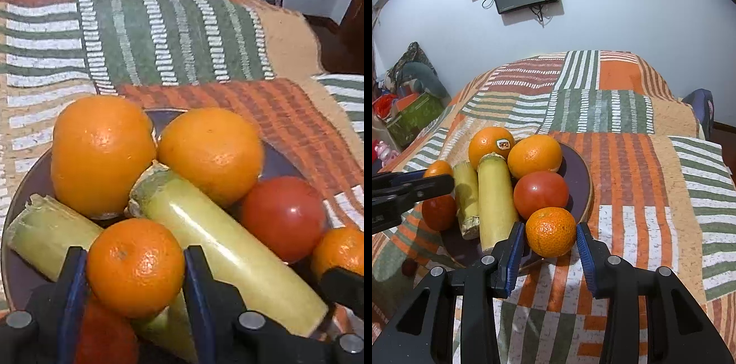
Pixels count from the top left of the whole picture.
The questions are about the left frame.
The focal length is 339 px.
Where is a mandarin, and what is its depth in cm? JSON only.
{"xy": [135, 268], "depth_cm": 10.2}
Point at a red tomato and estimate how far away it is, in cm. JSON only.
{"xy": [283, 217], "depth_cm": 15.6}
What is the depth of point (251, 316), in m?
0.08
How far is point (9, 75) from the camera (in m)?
0.27
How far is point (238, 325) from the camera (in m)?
0.07
